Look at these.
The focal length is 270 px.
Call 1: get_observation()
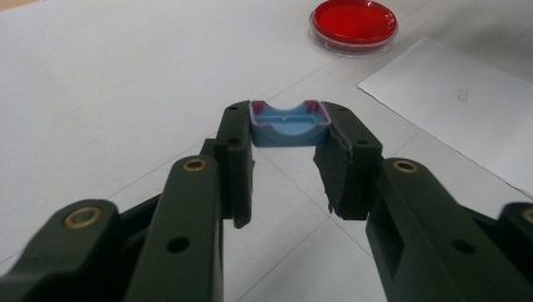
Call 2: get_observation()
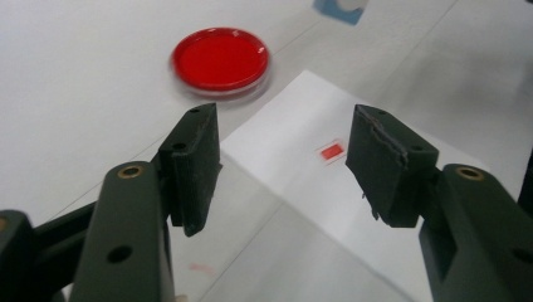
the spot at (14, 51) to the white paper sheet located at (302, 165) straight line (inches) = 10.1
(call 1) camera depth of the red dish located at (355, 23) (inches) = 9.7
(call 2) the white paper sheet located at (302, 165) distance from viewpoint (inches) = 6.8
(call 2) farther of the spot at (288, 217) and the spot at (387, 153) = spot at (288, 217)
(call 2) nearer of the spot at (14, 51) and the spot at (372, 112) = spot at (372, 112)
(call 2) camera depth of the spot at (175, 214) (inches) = 3.2
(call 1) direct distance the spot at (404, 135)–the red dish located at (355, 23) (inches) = 4.9
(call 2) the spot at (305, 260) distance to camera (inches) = 5.5
